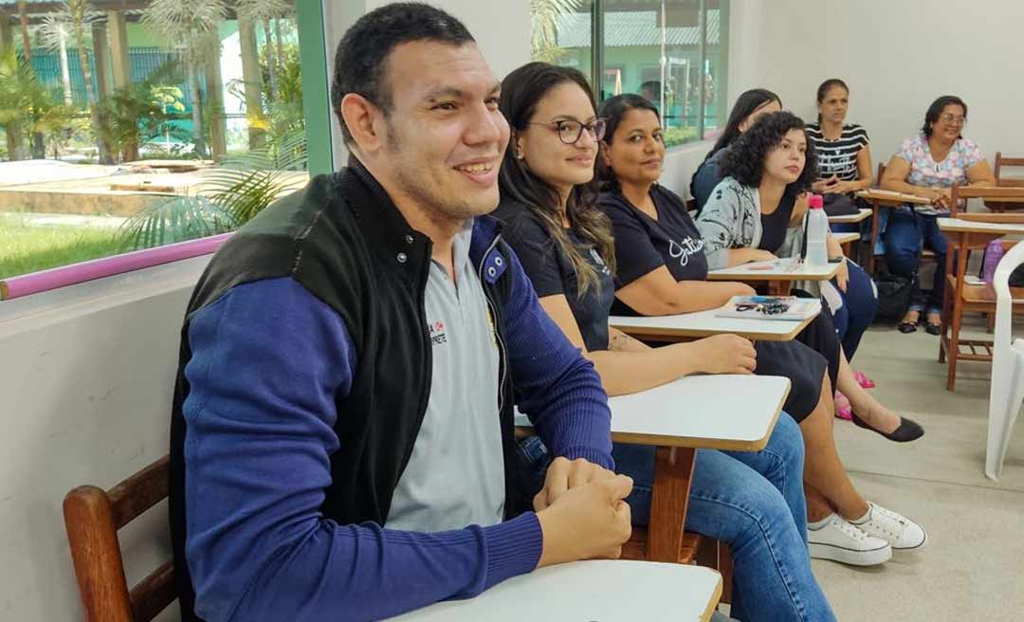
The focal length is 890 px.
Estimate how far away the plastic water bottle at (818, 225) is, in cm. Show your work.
Opposite edges: (818, 194), (816, 265)
Physical span: about 25.3 cm
Apparent span = sqrt((818 - 816)^2 + (265 - 194)^2) = 71 px
Depth = focal length * physical span / apparent span = 890 * 25.3 / 71 = 317.1 cm
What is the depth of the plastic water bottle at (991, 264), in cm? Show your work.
Opposite edges: (999, 239), (983, 280)
Physical span: about 16.5 cm
Apparent span = sqrt((999 - 983)^2 + (280 - 239)^2) = 44 px
Depth = focal length * physical span / apparent span = 890 * 16.5 / 44 = 333.8 cm
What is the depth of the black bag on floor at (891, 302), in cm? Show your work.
Opposite edges: (893, 275), (893, 324)
Physical span: about 26.8 cm
Apparent span = 324 - 275 = 49 px
Depth = focal length * physical span / apparent span = 890 * 26.8 / 49 = 486.8 cm
